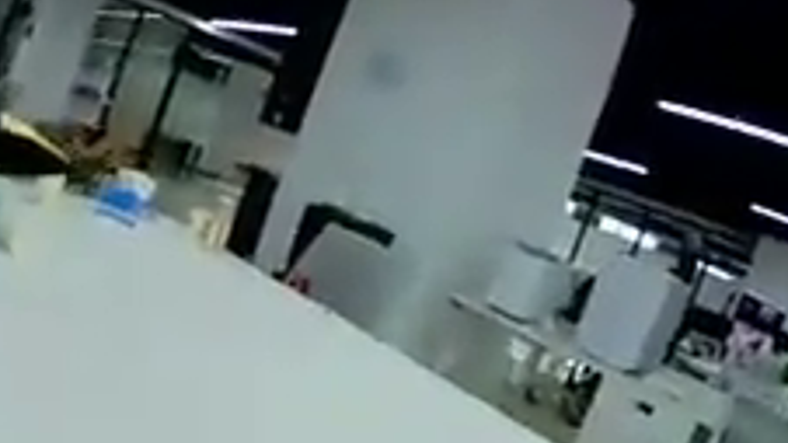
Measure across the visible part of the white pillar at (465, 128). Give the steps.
Physical span ≈ 145.1 cm
Opposite edges: (323, 74), (577, 172)
Span in pixels = √((577 − 323)² + (172 − 74)²) = 272 px
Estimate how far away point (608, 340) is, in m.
2.637
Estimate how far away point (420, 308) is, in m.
3.266
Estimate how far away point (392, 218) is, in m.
3.373
